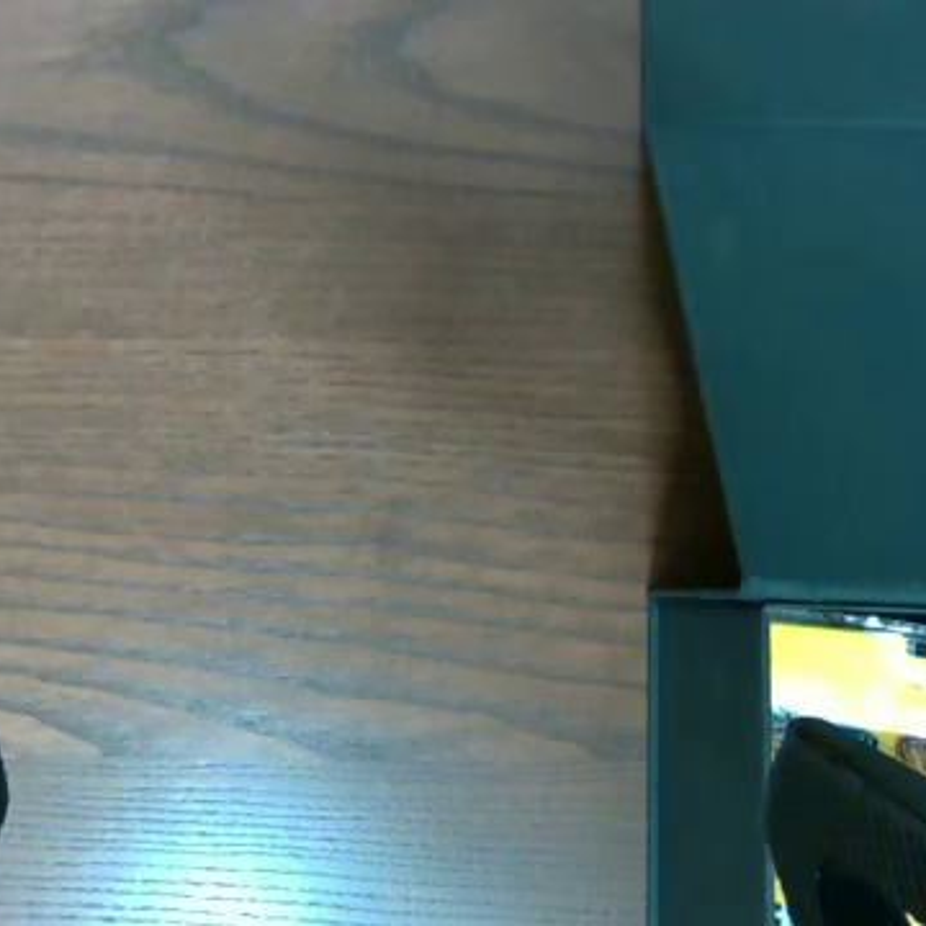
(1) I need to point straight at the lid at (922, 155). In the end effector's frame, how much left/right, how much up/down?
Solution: Right by 0.184 m, up by 0.043 m.
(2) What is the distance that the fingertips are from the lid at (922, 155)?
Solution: 0.295 m.
